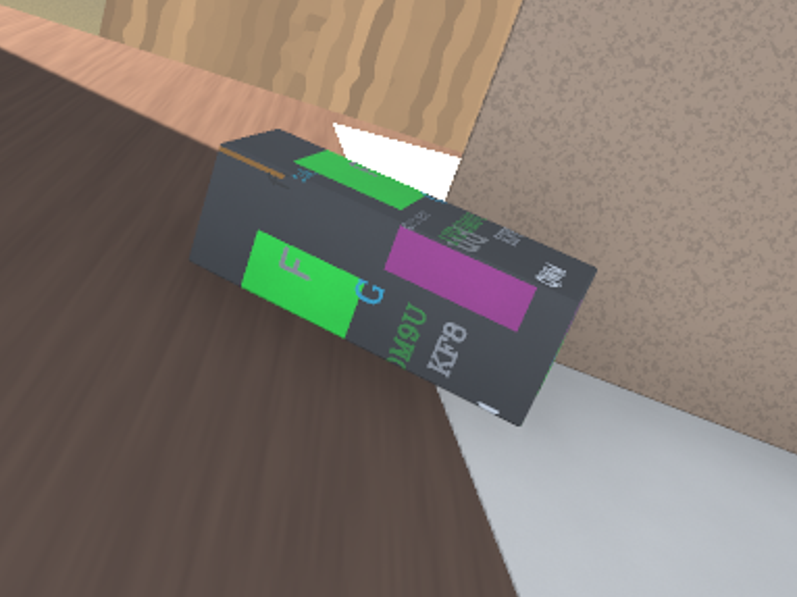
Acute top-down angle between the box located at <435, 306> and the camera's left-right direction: 20°
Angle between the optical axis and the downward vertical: 67°
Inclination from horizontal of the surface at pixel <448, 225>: 0°
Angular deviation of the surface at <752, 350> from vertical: 0°
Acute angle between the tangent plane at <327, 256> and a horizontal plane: 90°
